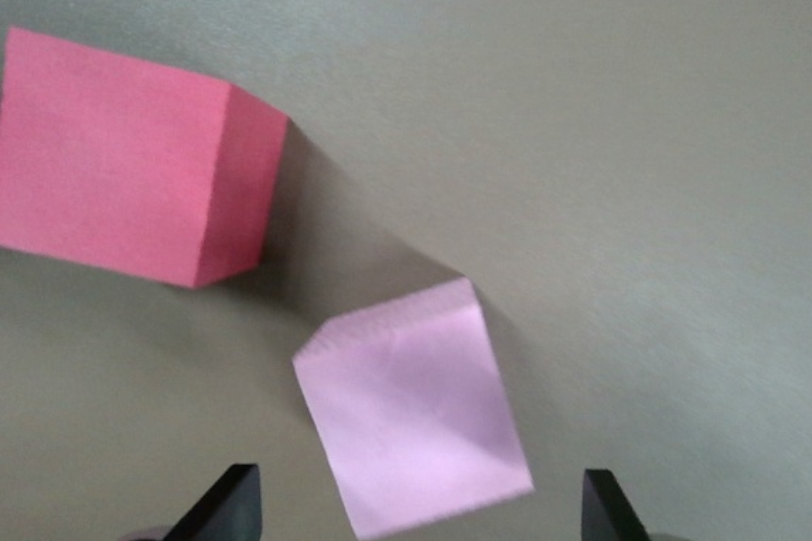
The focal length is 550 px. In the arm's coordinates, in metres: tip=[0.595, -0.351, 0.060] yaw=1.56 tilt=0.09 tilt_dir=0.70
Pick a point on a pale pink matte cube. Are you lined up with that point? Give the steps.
Pale pink matte cube: pixel (413, 405)
Going straight down, the gripper lands at: (422, 492)
Offset right in the image ≈ -0.001 m
Offset up in the image ≈ 0.028 m
Image right, in the arm's axes = (cos(yaw), sin(yaw)) = (cos(1.56), sin(1.56)) = (0.011, 1.000)
Image up, in the arm's axes = (-sin(yaw), cos(yaw)) = (-1.000, 0.011)
Move = offset right × image right + offset up × image up = -0.001 × (0.011, 1.000) + 0.028 × (-1.000, 0.011) = (-0.028, -0.001) m
New position = tip + move = (0.595, -0.351) + (-0.028, -0.001) = (0.567, -0.352) m
Length of the move = √((-0.028)² + (-0.001)²) = 0.028 m
Lined up (within 0.02 m)? 0.028 ≥ 0.02, so no
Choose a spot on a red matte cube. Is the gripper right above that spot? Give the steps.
Red matte cube: pixel (129, 157)
Going straight down, the gripper lands at: (422, 492)
Offset right in the image ≈ -0.078 m
Offset up in the image ≈ 0.101 m
Image right, in the arm's axes = (cos(yaw), sin(yaw)) = (cos(1.56), sin(1.56)) = (0.011, 1.000)
Image up, in the arm's axes = (-sin(yaw), cos(yaw)) = (-1.000, 0.011)
Move = offset right × image right + offset up × image up = -0.078 × (0.011, 1.000) + 0.101 × (-1.000, 0.011) = (-0.102, -0.077) m
New position = tip + move = (0.595, -0.351) + (-0.102, -0.077) = (0.493, -0.428) m
Length of the move = √((-0.102)² + (-0.077)²) = 0.128 m
Lined up (within 0.02 m)? 0.128 ≥ 0.02, so no
